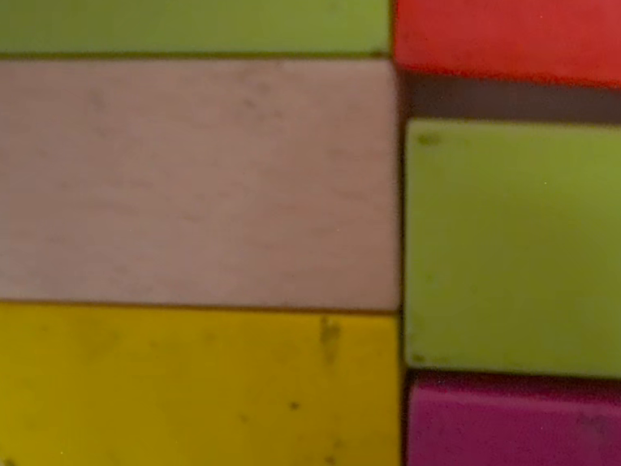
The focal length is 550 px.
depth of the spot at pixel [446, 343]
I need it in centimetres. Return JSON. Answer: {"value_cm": 7}
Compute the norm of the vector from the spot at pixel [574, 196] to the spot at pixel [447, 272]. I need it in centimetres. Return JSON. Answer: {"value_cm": 2}
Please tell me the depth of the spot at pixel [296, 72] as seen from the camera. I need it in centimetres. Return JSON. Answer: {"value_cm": 7}
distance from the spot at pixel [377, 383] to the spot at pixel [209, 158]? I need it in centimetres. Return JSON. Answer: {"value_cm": 3}
